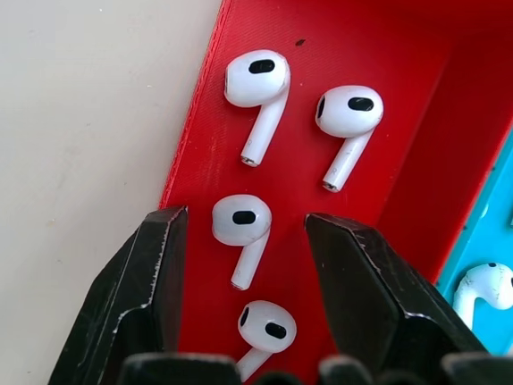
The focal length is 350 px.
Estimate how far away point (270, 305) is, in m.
0.114
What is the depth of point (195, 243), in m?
0.113
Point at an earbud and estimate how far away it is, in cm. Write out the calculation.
Location: (257, 77)
Opposite edges: (252, 166), (259, 50)
Span in pixels = √((259 − 252)² + (166 − 50)²) = 116 px
True span ≈ 3.2 cm
Distance = focal length × true span / span in pixels = 350 × 3.2 / 116 = 9.7 cm
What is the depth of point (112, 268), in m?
0.071
